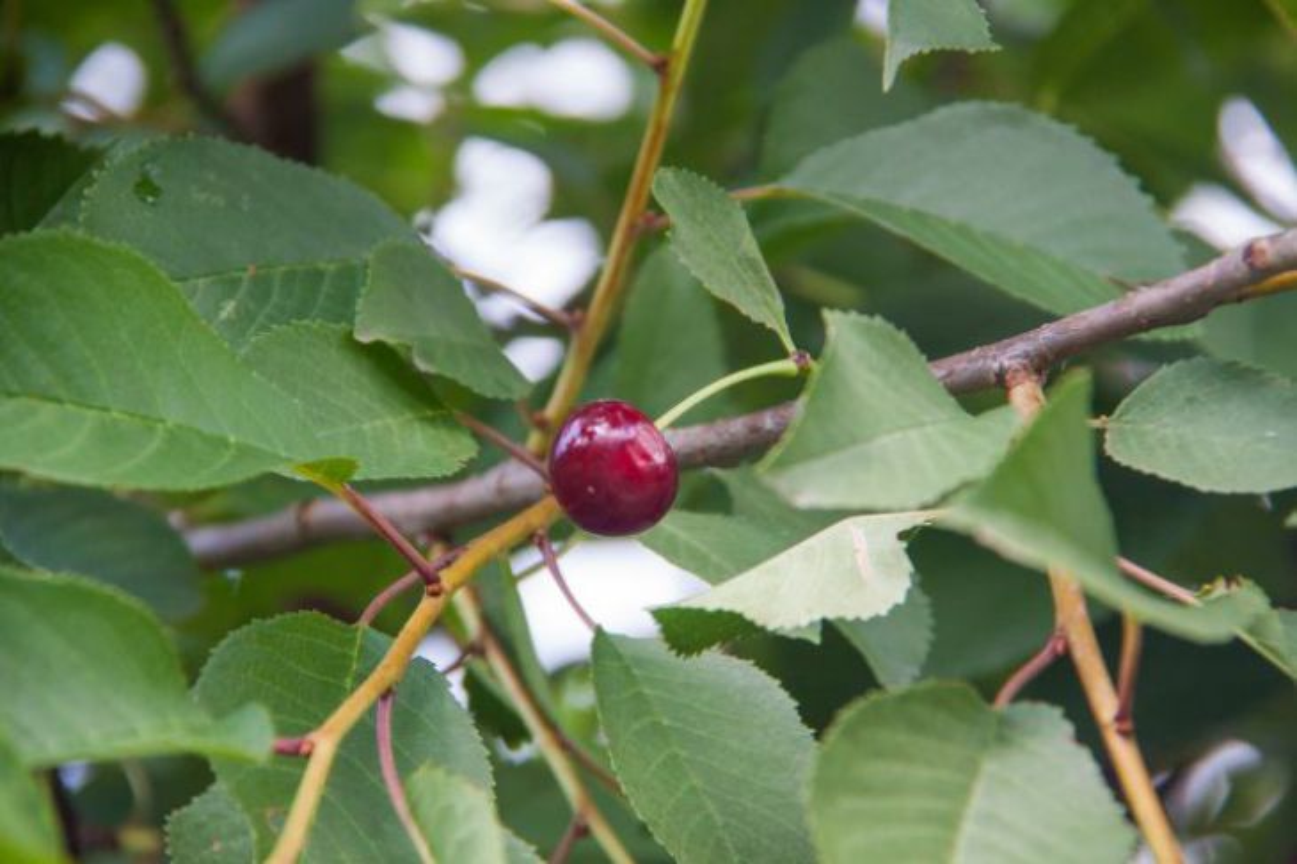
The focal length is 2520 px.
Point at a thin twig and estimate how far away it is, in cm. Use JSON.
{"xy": [519, 297], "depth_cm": 38.3}
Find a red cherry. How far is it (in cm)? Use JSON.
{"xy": [612, 468], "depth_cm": 32.2}
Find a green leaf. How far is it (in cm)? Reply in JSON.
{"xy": [1001, 203], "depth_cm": 39.4}
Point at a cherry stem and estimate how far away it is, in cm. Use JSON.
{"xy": [734, 379], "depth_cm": 33.0}
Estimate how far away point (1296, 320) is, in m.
0.426
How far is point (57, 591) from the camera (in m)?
0.274
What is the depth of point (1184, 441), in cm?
31.2
